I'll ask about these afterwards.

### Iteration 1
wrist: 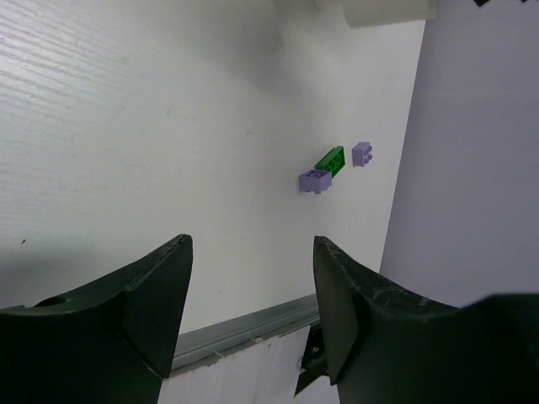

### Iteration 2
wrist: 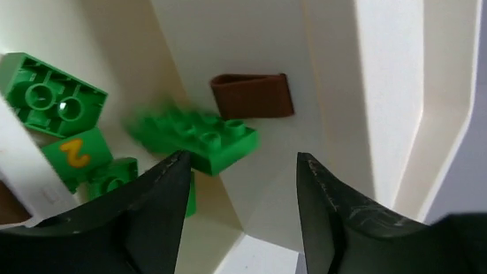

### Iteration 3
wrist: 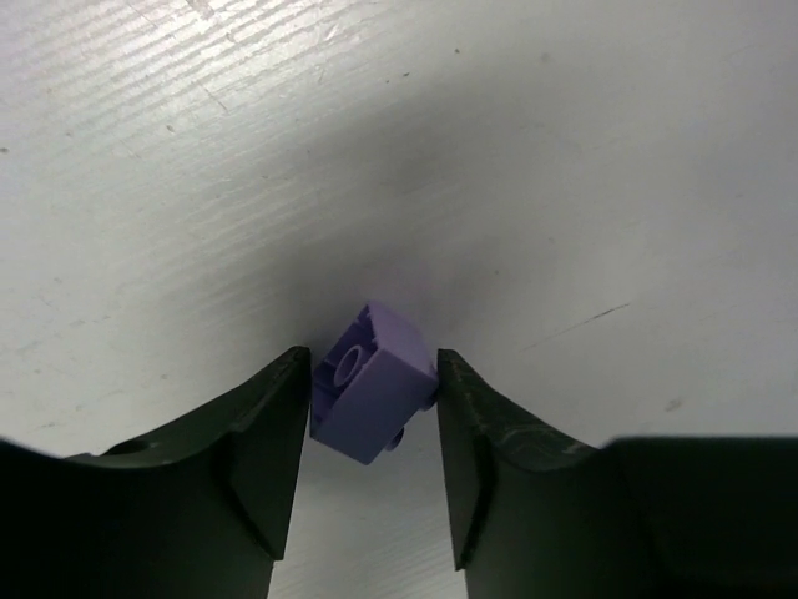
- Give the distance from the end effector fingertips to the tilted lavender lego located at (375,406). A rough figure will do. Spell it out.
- two centimetres
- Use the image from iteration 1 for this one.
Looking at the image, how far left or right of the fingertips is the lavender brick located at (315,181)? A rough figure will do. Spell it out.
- right: seven centimetres
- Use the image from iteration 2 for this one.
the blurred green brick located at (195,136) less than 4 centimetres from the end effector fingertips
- yes
